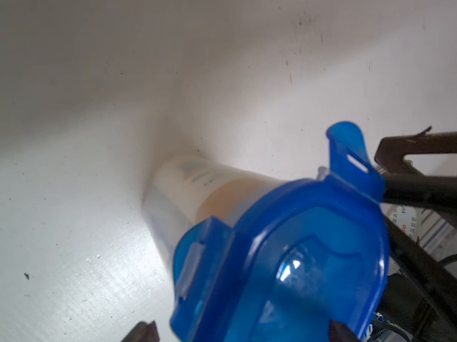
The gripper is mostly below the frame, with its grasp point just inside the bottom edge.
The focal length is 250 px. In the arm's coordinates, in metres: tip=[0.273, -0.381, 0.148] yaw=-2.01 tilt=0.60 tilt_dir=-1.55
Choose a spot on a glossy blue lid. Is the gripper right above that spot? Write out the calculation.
Glossy blue lid: at (279, 279)
Going straight down, the gripper lands at: (240, 334)
Error right in the image ≈ 0.009 m
Error up in the image ≈ 0.024 m
Image right, in the arm's axes = (cos(yaw), sin(yaw)) = (cos(-2.01), sin(-2.01)) = (-0.425, -0.905)
Image up, in the arm's axes = (-sin(yaw), cos(yaw)) = (0.905, -0.425)
Move = error right × image right + error up × image up = 0.009 × (-0.425, -0.905) + 0.024 × (0.905, -0.425) = (0.018, -0.018) m
New position = tip + move = (0.273, -0.381) + (0.018, -0.018) = (0.291, -0.399) m
Length of the move = √(0.018² + (-0.018)²) = 0.025 m
Lined up (within 0.02 m)? 0.025 ≥ 0.02, so no
